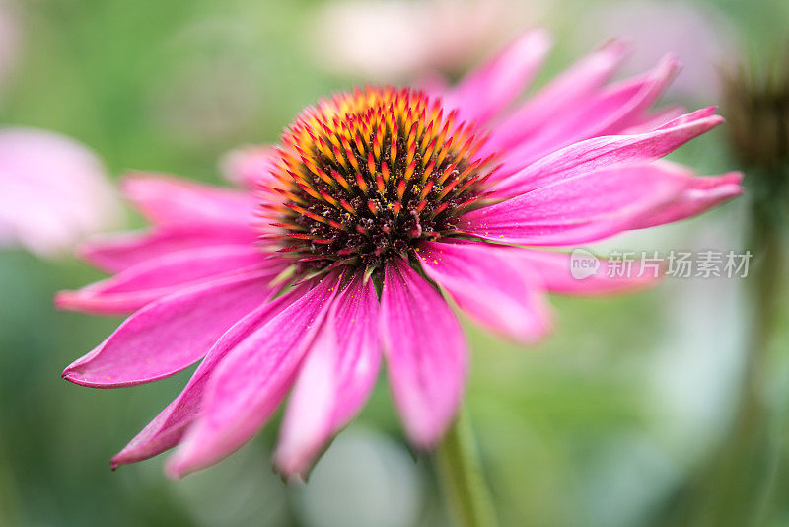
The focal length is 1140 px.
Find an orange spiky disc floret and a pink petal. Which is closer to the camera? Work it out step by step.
Orange spiky disc floret: pixel (371, 178), depth ≈ 17.0 cm
Pink petal: pixel (578, 208), depth ≈ 14.4 cm
Comparison: 14.4 < 17.0
Closer to the camera: pink petal
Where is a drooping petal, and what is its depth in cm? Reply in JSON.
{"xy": [609, 153], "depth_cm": 15.0}
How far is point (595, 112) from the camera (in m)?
0.177
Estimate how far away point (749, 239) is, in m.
0.198
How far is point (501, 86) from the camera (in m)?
0.197
